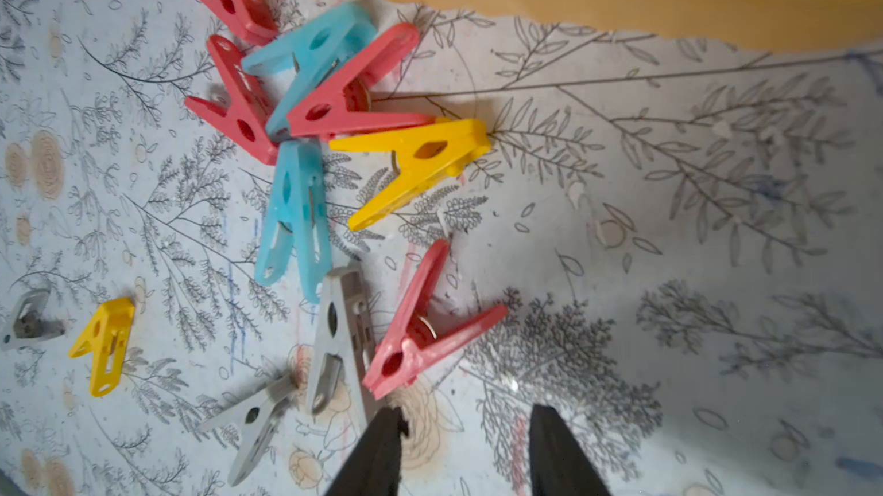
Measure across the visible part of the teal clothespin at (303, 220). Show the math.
Actual size ~ 2.3 cm
Edge pixels: (266, 213), (327, 225)
Size in the image = sqrt((327 - 266)**2 + (225 - 213)**2) = 62 px
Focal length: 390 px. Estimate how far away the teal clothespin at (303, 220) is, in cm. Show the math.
Distance from the camera = focal length * actual size / size in the image = 390 * 2.3 / 62 = 14.5 cm
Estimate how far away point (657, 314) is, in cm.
10.8
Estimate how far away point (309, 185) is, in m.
0.144
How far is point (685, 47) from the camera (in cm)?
10.0
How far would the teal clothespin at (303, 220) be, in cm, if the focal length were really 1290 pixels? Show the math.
Distance from the camera = focal length * actual size / size in the image = 1290 * 2.3 / 62 = 47.9 cm
